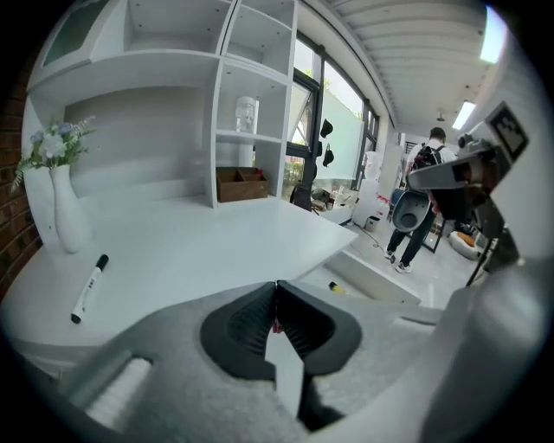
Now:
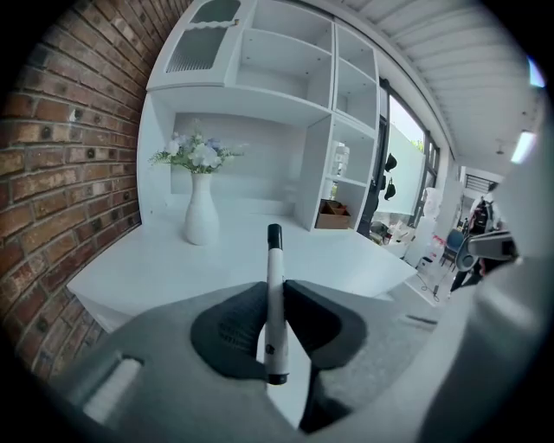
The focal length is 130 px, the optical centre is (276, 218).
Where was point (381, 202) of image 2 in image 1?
[320, 169]
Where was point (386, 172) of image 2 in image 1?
[322, 138]
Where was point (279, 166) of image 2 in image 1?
[180, 138]
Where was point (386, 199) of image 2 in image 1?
[325, 165]
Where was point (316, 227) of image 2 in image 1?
[220, 200]
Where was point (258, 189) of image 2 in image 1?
[159, 171]
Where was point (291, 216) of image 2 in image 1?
[199, 195]
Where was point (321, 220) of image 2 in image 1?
[224, 190]
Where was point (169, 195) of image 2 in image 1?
out of view
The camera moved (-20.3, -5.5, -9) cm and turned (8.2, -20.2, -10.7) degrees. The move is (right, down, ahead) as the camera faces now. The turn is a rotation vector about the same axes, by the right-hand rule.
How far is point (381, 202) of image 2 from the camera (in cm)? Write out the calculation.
Same point in image 1: (320, 169)
Lens distortion: too large to triangulate
Estimated depth ≈ 158.9 cm
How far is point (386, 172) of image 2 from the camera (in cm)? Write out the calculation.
Same point in image 1: (322, 138)
Lens distortion: too large to triangulate
Estimated depth ≈ 142.7 cm
